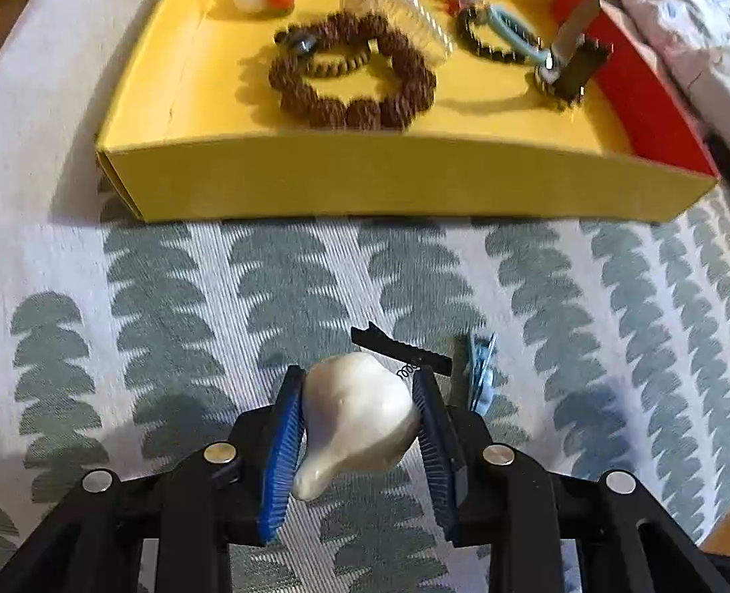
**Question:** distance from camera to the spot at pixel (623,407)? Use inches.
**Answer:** Maybe 7.8 in.

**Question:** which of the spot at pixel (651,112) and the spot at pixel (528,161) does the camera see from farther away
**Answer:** The spot at pixel (651,112) is further away.

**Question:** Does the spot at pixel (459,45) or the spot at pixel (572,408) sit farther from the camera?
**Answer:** The farther one is the spot at pixel (459,45).

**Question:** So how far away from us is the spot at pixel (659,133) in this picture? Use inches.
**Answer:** Somewhere near 8.7 in.

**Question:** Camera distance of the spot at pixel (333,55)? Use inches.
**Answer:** 8.7 in, roughly.

